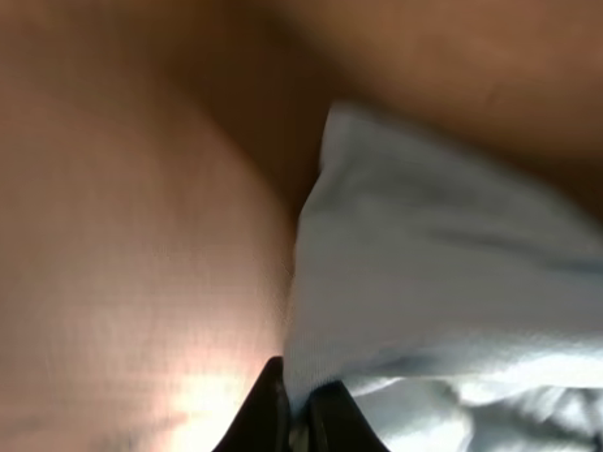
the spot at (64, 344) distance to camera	19.5 centimeters.
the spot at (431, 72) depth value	22.6 centimeters.
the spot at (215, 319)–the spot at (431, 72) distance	17.2 centimeters.
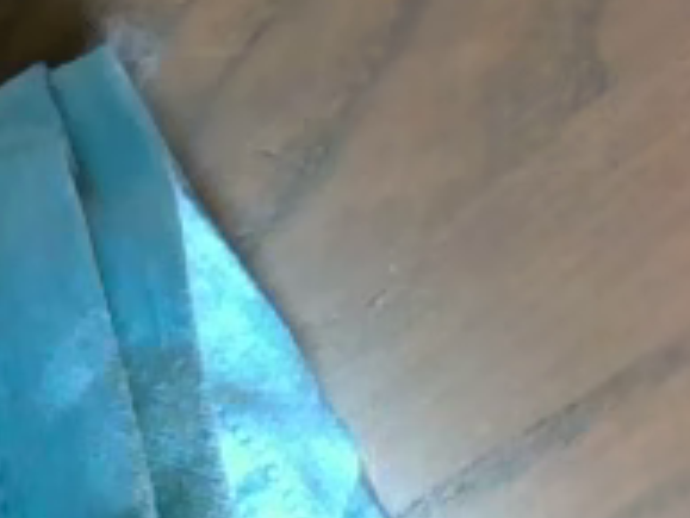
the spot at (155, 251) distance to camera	15.5 centimeters.
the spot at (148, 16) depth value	15.5 centimeters.
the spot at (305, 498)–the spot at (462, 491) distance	2.8 centimeters.
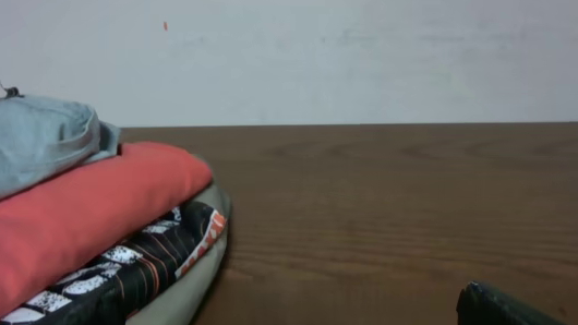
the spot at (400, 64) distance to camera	56.2 centimeters.
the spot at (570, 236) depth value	35.4 centimeters.
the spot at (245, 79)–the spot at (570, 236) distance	47.4 centimeters.
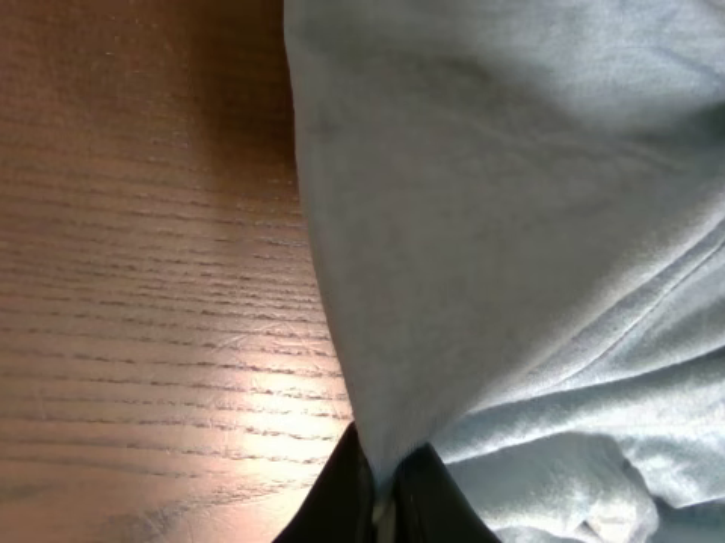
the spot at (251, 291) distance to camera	15.1 centimeters.
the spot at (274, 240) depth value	14.8 centimeters.
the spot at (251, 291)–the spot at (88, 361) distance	5.2 centimeters.
